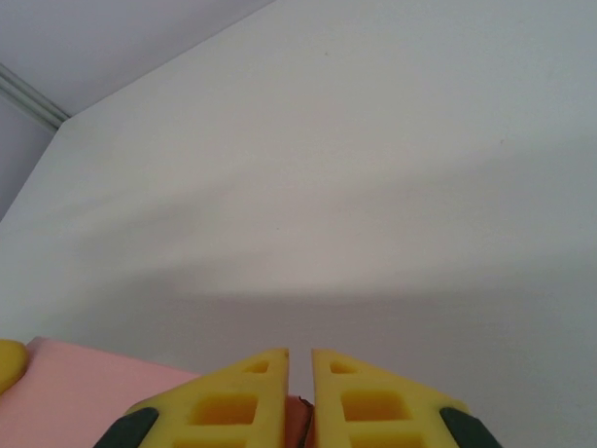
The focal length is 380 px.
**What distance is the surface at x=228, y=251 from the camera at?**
28.4 centimeters.

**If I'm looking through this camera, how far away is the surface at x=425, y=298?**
18.8 centimeters.

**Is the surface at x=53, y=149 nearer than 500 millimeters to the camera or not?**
No.

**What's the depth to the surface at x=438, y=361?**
17.0 centimeters.

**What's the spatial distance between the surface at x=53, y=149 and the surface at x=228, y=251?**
57.6 centimeters.

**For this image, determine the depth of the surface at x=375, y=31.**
33.2 centimeters.

